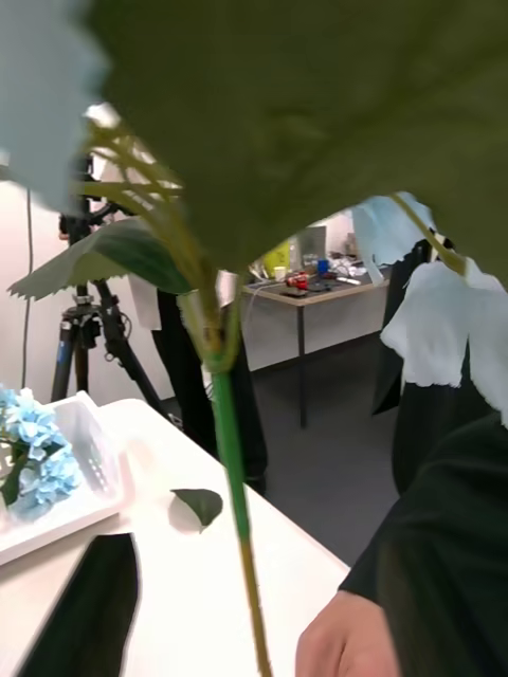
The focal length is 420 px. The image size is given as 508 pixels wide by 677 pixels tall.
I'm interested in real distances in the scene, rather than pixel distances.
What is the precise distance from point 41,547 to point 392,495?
1.432 metres

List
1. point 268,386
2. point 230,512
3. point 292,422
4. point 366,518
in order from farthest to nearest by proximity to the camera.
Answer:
point 268,386 → point 292,422 → point 366,518 → point 230,512

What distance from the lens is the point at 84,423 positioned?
2.627ft

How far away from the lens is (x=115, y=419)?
0.975 m

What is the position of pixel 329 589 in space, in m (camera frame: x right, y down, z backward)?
(0.100, 0.307, -0.507)

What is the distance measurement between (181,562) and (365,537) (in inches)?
45.53

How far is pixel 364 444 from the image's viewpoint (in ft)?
6.713

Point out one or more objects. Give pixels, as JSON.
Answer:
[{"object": "green hydrangea stem", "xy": [233, 476]}]

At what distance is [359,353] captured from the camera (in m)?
3.201

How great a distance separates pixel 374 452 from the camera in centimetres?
198.0

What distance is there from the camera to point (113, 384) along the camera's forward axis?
8.089ft

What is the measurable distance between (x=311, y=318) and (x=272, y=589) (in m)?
2.768

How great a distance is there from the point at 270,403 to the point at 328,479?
78.8cm

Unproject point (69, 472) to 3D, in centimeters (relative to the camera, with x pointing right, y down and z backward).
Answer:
(-30.9, 22.8, -71.2)

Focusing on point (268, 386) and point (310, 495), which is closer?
point (310, 495)

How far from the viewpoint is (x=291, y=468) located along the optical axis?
1.941 m

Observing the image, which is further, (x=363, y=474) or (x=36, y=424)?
(x=363, y=474)

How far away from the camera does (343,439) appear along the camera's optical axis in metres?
2.106
